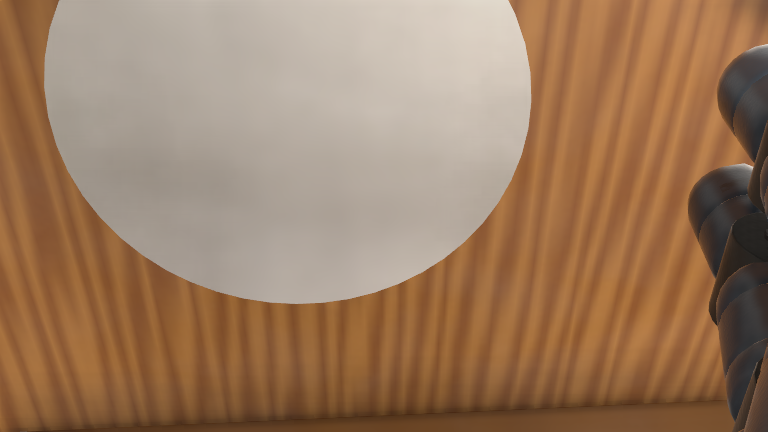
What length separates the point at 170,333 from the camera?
1.196 feet

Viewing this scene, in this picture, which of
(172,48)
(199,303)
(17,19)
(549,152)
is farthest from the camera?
(199,303)

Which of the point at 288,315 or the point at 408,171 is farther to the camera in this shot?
the point at 288,315

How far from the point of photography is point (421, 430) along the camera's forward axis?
0.39 metres

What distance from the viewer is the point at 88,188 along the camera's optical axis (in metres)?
0.11

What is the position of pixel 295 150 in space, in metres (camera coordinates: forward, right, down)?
(0.110, -0.013, -0.010)

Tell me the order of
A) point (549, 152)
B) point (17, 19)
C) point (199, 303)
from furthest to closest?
point (199, 303) → point (549, 152) → point (17, 19)

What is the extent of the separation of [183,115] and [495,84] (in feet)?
0.15

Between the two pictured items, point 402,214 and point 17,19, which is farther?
point 17,19

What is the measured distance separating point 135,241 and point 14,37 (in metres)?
0.20

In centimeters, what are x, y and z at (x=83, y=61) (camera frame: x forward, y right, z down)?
(10.1, -4.1, -2.1)

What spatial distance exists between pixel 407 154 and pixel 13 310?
306 millimetres

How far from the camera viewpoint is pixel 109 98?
0.10 meters

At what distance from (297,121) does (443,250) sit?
33 mm

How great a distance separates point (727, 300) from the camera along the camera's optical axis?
109mm

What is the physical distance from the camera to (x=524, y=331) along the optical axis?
1.233 ft

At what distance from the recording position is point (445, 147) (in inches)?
4.37

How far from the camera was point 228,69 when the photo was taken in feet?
0.34

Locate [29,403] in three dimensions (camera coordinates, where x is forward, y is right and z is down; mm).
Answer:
(386, -187, 99)

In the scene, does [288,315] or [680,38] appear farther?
[288,315]

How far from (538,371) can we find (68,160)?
1.066 feet

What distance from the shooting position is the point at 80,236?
1.084 ft

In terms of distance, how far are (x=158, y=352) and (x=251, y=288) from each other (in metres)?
0.27
